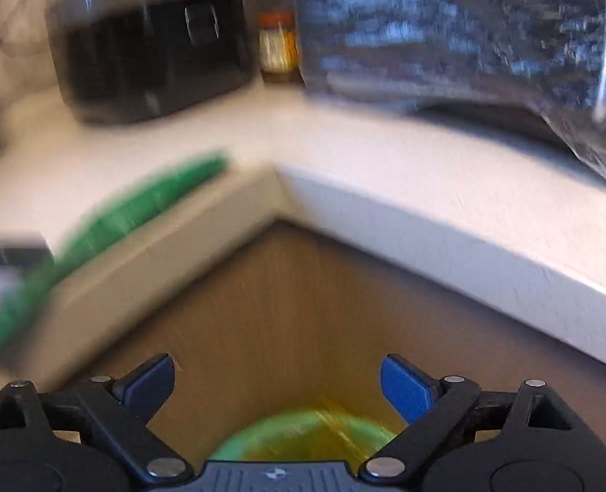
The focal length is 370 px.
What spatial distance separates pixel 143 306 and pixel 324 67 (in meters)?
0.326

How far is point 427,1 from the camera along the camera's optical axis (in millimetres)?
275

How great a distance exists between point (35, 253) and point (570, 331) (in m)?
0.362

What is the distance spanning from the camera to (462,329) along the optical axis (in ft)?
0.946

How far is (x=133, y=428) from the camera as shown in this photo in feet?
0.208

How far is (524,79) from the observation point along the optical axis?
0.263 m

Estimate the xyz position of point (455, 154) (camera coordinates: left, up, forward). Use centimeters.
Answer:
(-14.7, 8.9, 33.0)

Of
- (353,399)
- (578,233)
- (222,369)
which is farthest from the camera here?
(353,399)

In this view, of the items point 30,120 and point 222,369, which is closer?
point 222,369

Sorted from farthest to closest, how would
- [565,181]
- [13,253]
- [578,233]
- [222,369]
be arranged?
[222,369] → [565,181] → [578,233] → [13,253]

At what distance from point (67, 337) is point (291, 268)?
0.232m

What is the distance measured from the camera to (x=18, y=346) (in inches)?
6.94

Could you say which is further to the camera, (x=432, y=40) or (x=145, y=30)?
(x=145, y=30)

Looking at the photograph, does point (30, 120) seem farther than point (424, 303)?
Yes

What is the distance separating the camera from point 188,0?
15.24 inches

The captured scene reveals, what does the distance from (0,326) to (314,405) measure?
0.452m

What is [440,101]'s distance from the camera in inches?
13.32

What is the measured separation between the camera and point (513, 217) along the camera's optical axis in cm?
24.2

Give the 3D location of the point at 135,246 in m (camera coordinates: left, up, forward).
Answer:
(0.117, 0.001, 0.242)

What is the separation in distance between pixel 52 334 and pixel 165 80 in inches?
13.86

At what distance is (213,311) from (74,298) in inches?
5.50

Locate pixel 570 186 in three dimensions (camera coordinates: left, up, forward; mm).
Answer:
(-245, 58, 273)

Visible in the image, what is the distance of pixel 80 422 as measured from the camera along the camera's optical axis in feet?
0.228
